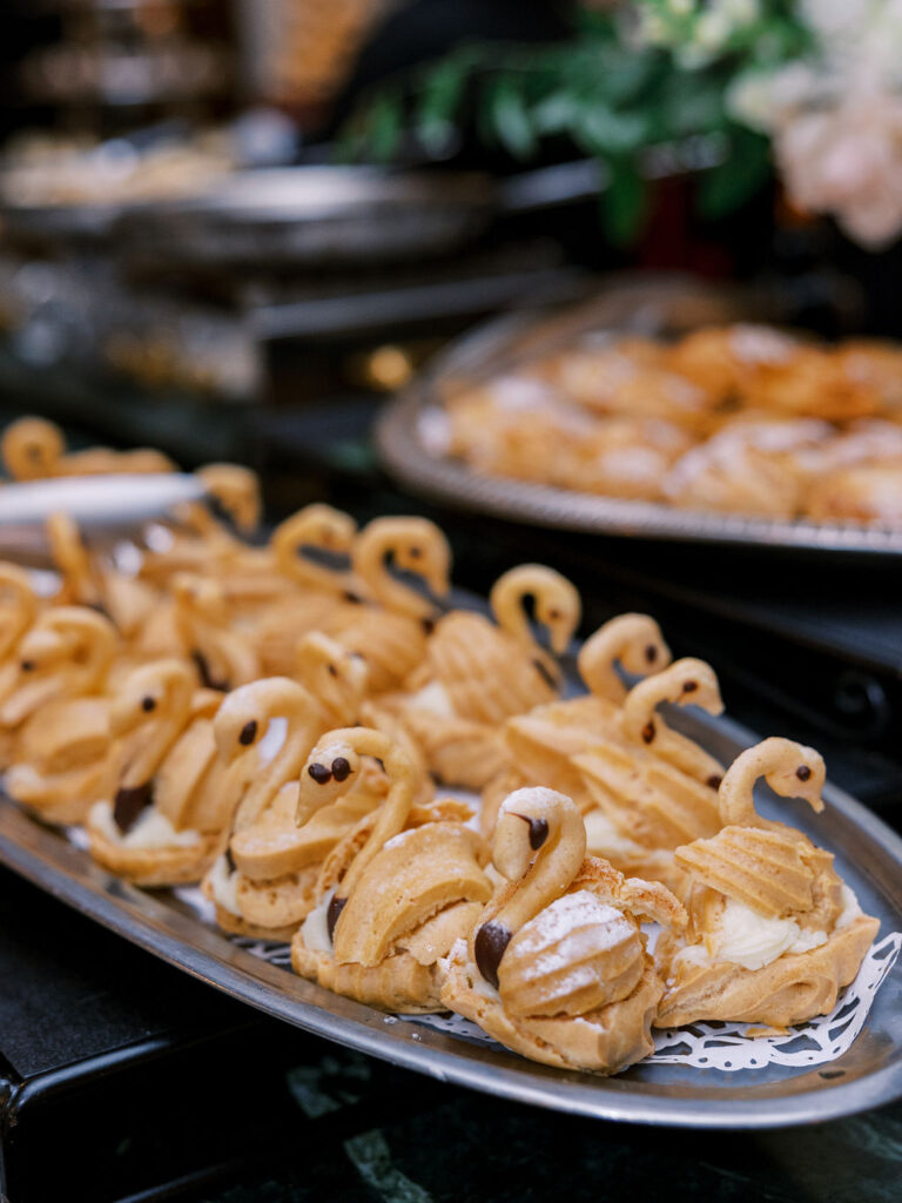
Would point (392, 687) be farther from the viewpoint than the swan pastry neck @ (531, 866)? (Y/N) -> Y.
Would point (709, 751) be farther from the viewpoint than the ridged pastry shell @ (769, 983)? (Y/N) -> Y.
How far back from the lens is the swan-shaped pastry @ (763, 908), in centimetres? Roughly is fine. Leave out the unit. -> 55
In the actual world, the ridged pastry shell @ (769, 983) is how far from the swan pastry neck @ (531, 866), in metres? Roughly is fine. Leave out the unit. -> 0.07
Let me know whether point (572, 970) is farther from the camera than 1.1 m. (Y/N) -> N.
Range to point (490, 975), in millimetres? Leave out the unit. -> 527
